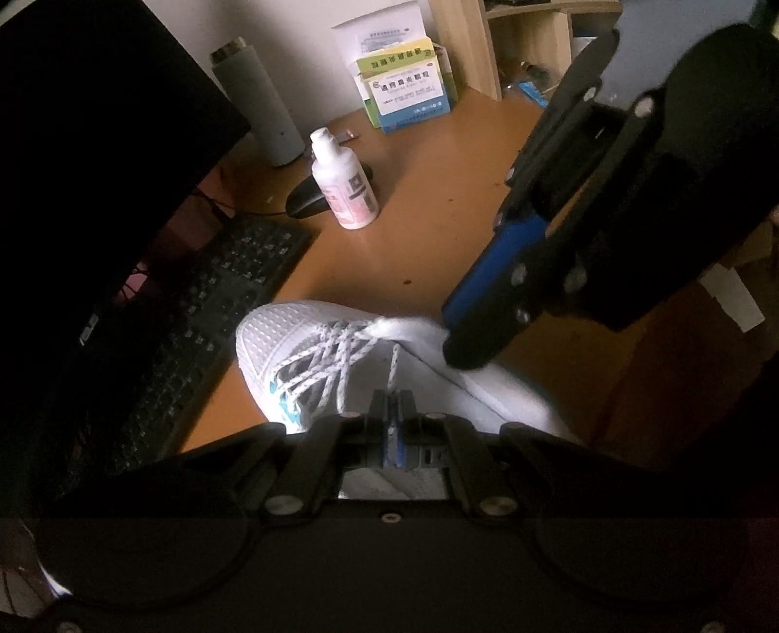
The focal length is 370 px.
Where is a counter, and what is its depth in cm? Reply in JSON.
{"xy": [429, 204], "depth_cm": 35.4}
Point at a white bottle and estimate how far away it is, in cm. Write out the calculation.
Position in the image: (347, 187)
Endpoints: (319, 190), (362, 166)
Apparent size = √((362 - 319)² + (190 - 166)²) = 49 px
Physical size ≈ 4.5 cm
Depth = focal length × physical size / apparent size = 370 × 4.5 / 49 = 34.0 cm
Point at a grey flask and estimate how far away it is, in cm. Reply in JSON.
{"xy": [258, 104], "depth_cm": 41.5}
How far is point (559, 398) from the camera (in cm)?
21.5
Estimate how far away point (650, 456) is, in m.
0.17
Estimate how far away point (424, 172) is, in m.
0.39
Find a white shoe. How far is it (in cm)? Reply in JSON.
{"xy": [278, 340], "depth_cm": 23.0}
